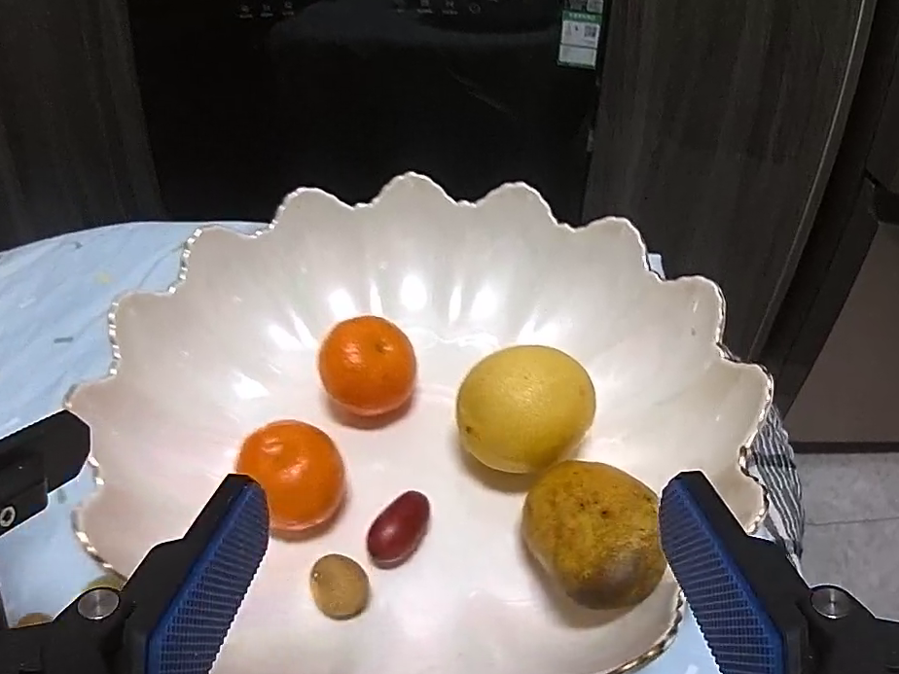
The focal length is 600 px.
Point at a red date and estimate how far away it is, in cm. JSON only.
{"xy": [396, 525], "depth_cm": 22.2}
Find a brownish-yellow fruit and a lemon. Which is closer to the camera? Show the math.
Brownish-yellow fruit: pixel (595, 532), depth: about 19.0 cm
Lemon: pixel (524, 407), depth: about 23.1 cm
Compare the depths: 19.0 < 23.1
Closer to the camera: brownish-yellow fruit
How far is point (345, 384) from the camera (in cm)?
26.5
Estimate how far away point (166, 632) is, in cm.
6.8
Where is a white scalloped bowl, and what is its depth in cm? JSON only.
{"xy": [221, 320], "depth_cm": 29.3}
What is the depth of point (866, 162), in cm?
60.5
